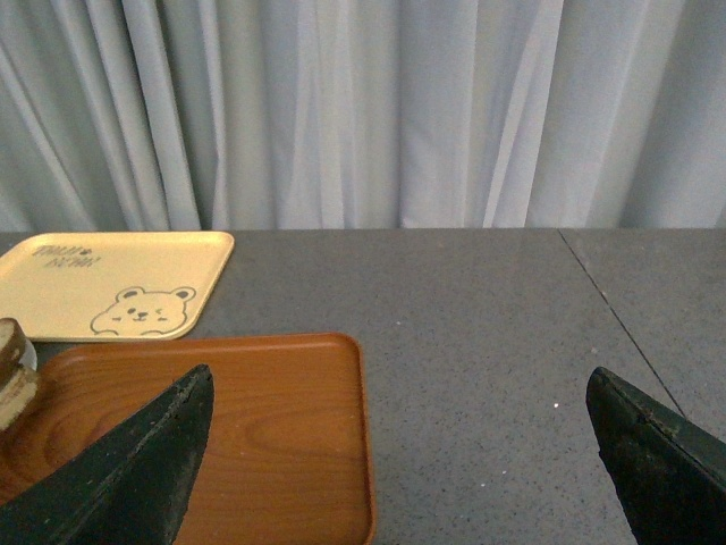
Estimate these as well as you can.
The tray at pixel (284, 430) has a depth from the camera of 37.7 cm.
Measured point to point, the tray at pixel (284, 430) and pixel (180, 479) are 30.7 cm apart.
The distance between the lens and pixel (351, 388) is 41.5 cm.
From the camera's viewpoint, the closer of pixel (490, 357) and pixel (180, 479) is pixel (180, 479).
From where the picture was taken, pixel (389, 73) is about 57.3 cm away.
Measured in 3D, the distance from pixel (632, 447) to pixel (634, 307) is 50.5 cm.
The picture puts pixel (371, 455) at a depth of 35.8 cm.
